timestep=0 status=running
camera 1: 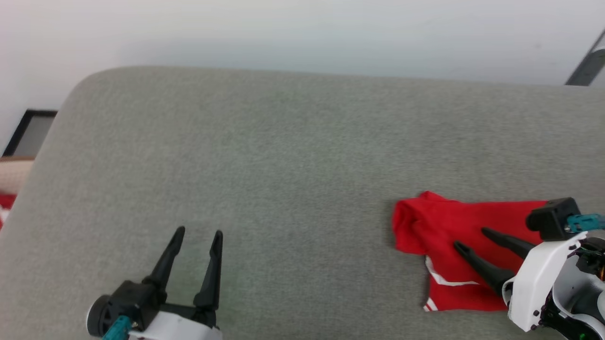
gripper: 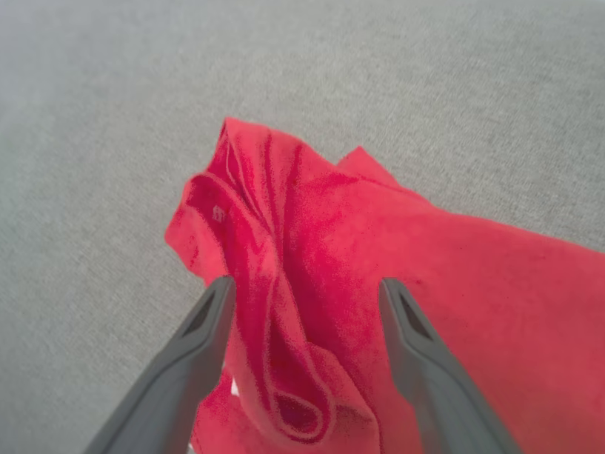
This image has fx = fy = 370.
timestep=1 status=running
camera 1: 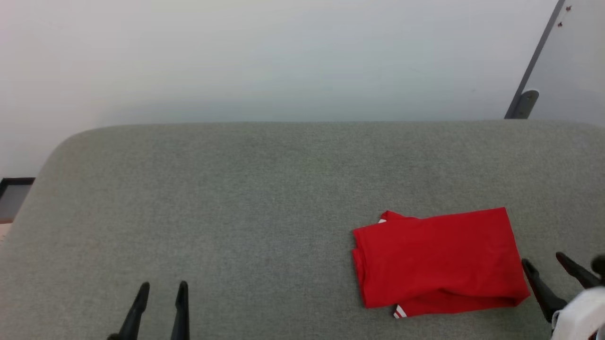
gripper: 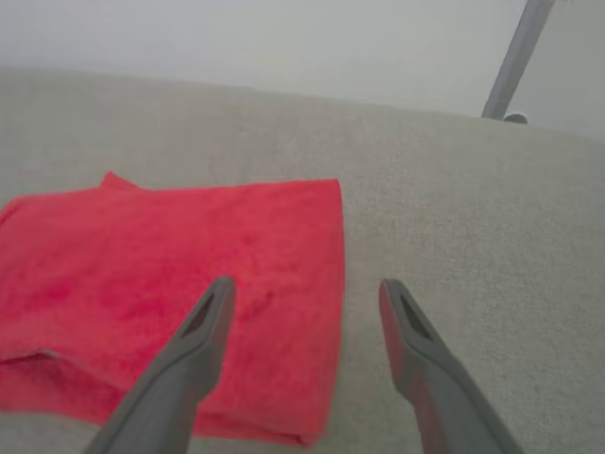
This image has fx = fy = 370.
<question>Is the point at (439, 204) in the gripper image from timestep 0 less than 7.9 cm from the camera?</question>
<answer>no</answer>
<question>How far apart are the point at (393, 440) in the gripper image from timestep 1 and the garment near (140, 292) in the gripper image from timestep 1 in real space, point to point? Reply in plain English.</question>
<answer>Around 14.8 cm.</answer>
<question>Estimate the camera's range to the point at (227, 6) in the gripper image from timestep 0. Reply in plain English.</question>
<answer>Roughly 31.7 cm from the viewpoint.</answer>
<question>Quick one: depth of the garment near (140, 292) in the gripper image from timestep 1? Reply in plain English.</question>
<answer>Around 17.7 cm.</answer>
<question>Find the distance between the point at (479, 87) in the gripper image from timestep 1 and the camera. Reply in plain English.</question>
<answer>56.2 cm or so.</answer>
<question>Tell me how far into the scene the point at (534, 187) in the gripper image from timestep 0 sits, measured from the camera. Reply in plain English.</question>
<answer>It's 18.5 cm away.</answer>
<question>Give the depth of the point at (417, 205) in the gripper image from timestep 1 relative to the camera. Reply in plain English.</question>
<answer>About 29.0 cm from the camera.</answer>
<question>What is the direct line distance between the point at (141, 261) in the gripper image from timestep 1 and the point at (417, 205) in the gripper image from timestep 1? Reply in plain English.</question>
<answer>The distance is about 20.5 cm.</answer>
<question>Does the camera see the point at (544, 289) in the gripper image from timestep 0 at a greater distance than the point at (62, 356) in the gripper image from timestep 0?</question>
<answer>no</answer>
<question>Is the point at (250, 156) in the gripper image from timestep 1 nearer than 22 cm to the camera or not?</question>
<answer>no</answer>
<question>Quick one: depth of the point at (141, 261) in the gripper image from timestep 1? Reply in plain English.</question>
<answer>That's 18.5 cm.</answer>
